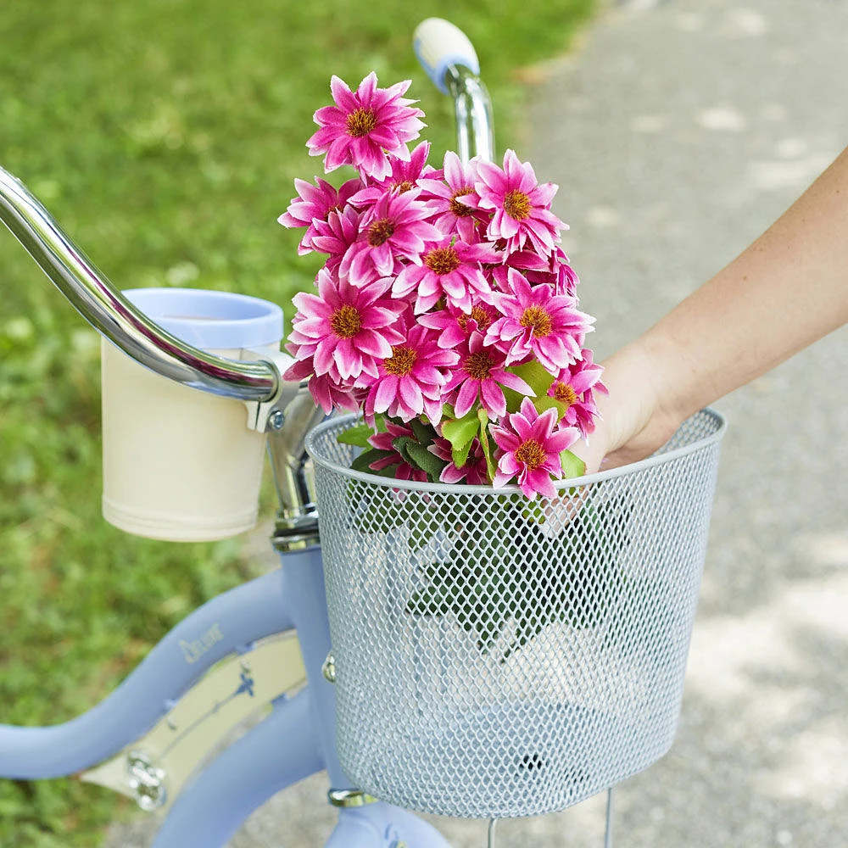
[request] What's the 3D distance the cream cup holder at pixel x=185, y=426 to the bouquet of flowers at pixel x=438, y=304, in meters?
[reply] 0.257 meters
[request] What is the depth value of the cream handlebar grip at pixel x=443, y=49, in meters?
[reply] 1.281 meters
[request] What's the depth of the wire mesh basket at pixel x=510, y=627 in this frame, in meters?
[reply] 0.999 meters
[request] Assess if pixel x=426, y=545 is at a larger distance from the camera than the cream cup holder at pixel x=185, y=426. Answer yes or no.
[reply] no
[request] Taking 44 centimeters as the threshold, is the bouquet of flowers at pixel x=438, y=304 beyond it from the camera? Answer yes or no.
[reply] yes
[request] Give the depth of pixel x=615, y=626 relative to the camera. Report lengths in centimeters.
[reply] 102.6 centimeters
